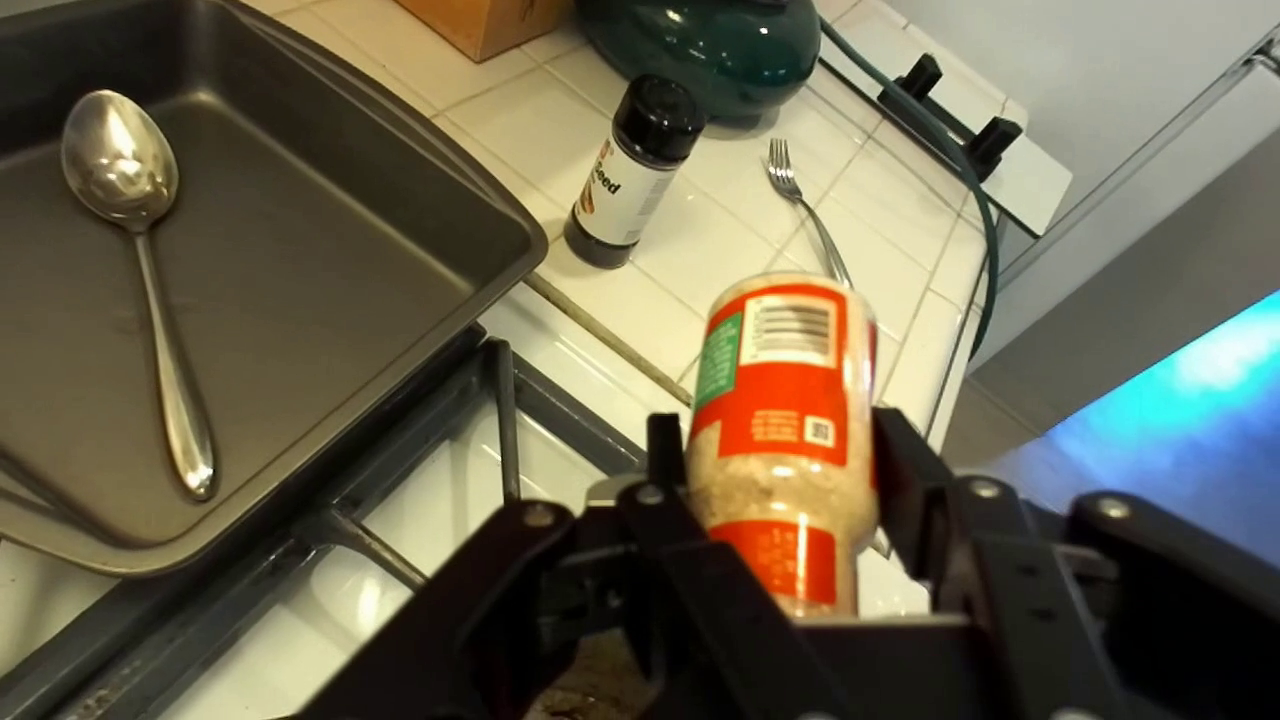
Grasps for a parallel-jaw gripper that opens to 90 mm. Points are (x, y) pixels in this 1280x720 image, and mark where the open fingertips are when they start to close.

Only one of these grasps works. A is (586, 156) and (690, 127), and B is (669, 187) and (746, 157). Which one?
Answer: A

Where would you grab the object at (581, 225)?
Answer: [[592, 117], [700, 175]]

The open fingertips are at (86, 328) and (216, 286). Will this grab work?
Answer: Yes

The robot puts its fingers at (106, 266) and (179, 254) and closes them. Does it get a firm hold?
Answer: Yes

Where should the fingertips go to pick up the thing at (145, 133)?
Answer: [[106, 303], [193, 288]]

